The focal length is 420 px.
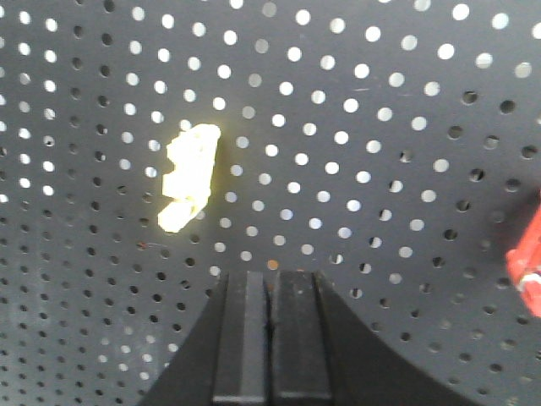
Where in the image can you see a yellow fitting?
(190, 177)

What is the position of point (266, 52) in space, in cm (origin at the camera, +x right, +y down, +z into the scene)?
(-0.2, -6.6, 20.2)

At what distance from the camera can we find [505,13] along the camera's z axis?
0.18 m

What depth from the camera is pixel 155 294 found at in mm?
269

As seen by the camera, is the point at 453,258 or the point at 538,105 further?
the point at 453,258

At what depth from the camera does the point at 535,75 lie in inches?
7.15

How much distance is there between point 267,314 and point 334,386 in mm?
26

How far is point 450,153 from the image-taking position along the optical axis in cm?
19.9

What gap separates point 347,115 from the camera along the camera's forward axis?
0.665ft

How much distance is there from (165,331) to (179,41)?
0.18m

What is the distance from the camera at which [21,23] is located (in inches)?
8.99

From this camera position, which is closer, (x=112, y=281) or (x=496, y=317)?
(x=496, y=317)

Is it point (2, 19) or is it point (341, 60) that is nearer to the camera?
point (341, 60)

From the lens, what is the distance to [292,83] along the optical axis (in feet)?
0.67

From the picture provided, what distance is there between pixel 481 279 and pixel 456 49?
0.12 metres

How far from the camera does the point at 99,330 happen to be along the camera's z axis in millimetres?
290

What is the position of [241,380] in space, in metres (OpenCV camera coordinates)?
(-0.005, 0.032, 0.070)

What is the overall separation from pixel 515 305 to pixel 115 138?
23.2cm
